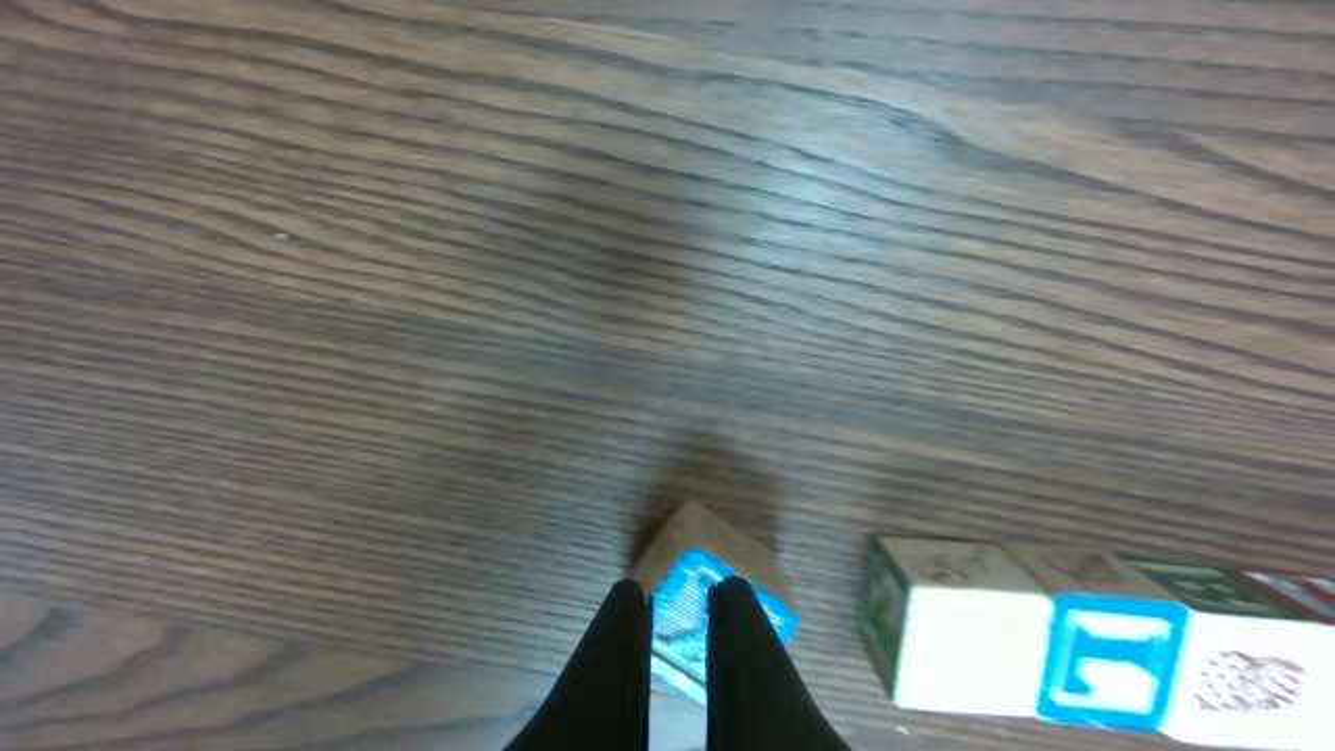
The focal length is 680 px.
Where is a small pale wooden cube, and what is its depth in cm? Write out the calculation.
Pixel: (956, 608)
Opposite edges: (949, 710), (961, 543)
Size in the image = √((961 − 949)² + (710 − 543)²) = 167 px
Actual size ≈ 3.8 cm
Distance = focal length × actual size / size in the image = 680 × 3.8 / 167 = 15.5 cm
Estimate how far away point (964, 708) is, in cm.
14.7
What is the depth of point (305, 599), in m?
0.175
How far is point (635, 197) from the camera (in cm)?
16.0
